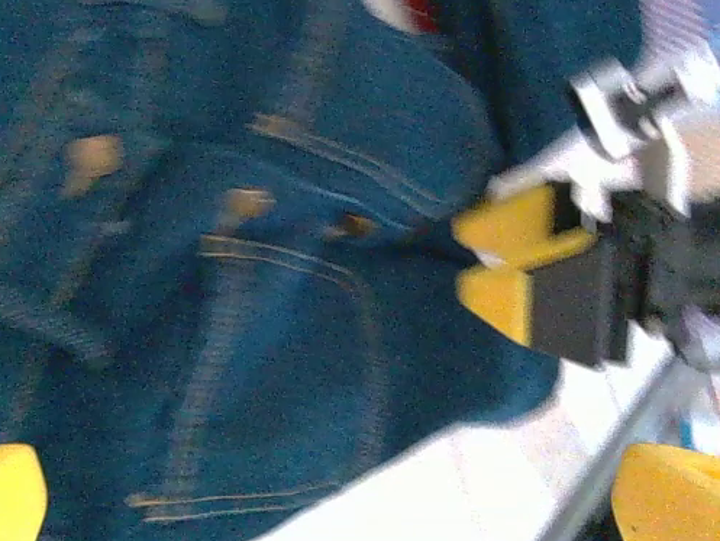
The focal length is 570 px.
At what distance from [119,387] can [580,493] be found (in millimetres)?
436

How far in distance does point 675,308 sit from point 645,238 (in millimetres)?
45

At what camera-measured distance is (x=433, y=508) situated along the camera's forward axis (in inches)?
15.59

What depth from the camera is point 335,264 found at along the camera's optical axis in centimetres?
31.8

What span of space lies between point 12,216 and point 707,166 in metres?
0.702

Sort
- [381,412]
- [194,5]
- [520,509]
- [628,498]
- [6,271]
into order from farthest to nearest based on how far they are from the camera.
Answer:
[520,509] → [381,412] → [194,5] → [6,271] → [628,498]

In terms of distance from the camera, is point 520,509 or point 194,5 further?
point 520,509

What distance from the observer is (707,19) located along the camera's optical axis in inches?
23.93

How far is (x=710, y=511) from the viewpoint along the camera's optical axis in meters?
0.075

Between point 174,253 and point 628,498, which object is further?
point 174,253

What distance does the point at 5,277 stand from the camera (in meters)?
0.220

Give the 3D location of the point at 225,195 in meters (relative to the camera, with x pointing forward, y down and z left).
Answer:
(0.251, -0.034, 0.060)

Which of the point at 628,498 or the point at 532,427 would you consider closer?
the point at 628,498

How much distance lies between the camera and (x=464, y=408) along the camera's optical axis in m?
0.331

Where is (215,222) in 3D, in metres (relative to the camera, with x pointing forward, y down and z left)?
(0.251, -0.021, 0.065)

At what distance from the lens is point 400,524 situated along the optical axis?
37.4 centimetres

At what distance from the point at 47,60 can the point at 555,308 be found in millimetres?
245

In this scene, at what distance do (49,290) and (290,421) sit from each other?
0.127 m

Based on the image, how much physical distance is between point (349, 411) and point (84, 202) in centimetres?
16.9

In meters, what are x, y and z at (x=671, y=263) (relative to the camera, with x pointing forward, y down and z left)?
(0.253, -0.003, -0.134)

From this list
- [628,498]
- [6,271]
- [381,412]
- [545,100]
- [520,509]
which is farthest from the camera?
[520,509]

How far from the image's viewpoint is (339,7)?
27.6 cm

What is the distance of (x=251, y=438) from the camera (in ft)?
0.872
